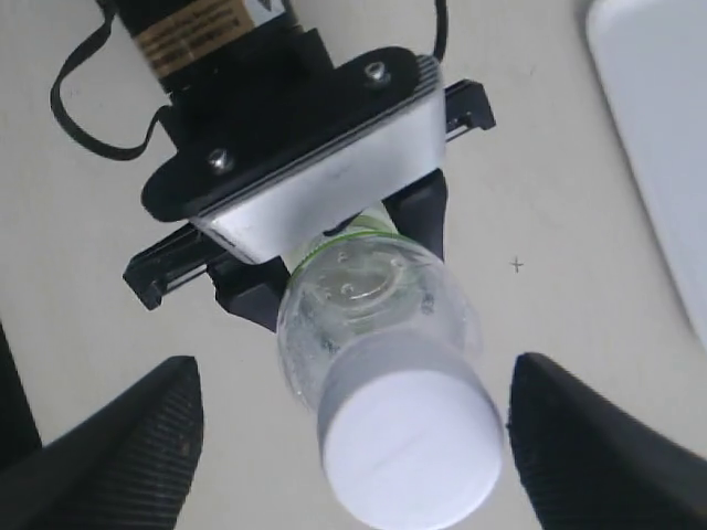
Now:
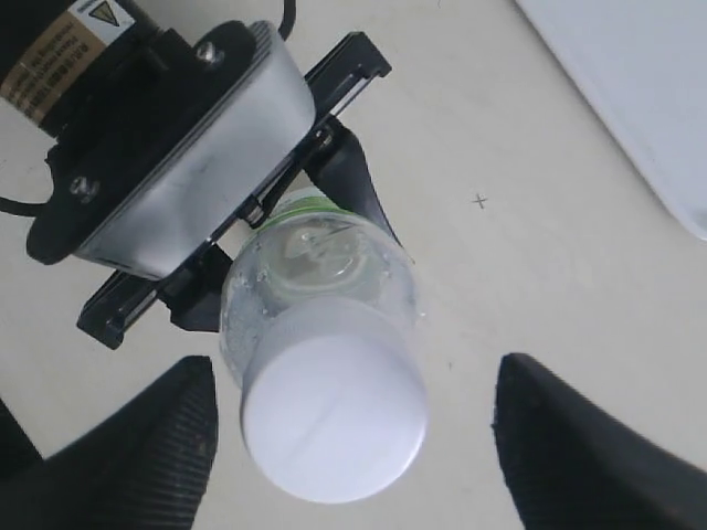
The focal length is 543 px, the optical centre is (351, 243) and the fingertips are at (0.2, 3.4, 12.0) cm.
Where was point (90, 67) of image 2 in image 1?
[232, 42]
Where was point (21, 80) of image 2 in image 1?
[165, 33]
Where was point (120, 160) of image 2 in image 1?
[261, 144]
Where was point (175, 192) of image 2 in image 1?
[302, 188]
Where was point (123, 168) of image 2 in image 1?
[262, 152]
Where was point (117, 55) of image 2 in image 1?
[260, 39]
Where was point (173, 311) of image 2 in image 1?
[220, 291]
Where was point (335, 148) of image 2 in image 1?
[425, 184]
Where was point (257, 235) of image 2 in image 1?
[334, 245]
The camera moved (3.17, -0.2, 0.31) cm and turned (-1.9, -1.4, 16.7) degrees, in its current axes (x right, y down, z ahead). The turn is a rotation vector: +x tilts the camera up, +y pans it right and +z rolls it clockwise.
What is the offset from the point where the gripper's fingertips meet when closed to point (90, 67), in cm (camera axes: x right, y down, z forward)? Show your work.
Same point in image 1: (232, 42)
Lens distortion: small
With the camera's turn undone = (232, 42) rotated by (1.9, 1.4, -16.7) degrees = (189, 64)
Disparity in x = 189 − 90 = 99 px
Pixels from centre = 189 − 351 = -162 px
Depth = (focal length × move right − pixels from centre × move ahead) ÷ disparity = (543 × 3.17 − (-162) × 0.31) ÷ 99 = (1721.31 − (-50.22)) ÷ 99 = 1771.53 ÷ 99 = 17.9 cm
Right of the camera = (x − centre x) × depth ÷ focal length = (90 − 351) × 17.9 ÷ 543 = -8.6 cm
Down from the camera = (y − centre y) × depth ÷ focal length = (67 − 243) × 17.9 ÷ 543 = -5.8 cm
Offset = (right, down, depth) − fingertips = (-8.6, -5.8, 17.9) − (0.2, 3.4, 12.0) = (-8.8, -9.2, 5.9) cm
Between the fingers? no
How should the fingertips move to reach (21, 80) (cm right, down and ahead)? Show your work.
Same point in image 1: (165, 33)
Lens distortion: small
With the camera's turn undone = (165, 33) rotated by (1.9, 1.4, -16.7) degrees = (122, 75)
Disparity in x = 122 − 21 = 101 px
Pixels from centre = 122 − 351 = -229 px
Depth = (focal length × move right − pixels from centre × move ahead) ÷ disparity = (543 × 3.17 − (-229) × 0.31) ÷ 101 = (1721.31 − (-70.99)) ÷ 101 = 1792.3 ÷ 101 = 17.7 cm
Right of the camera ≈ -10.6 cm
Down from the camera ≈ -5.3 cm
Offset = (right, down, depth) − fingertips = (-10.6, -5.3, 17.7) − (0.2, 3.4, 12.0) = (-10.8, -8.7, 5.7) cm
Between the fingers? no
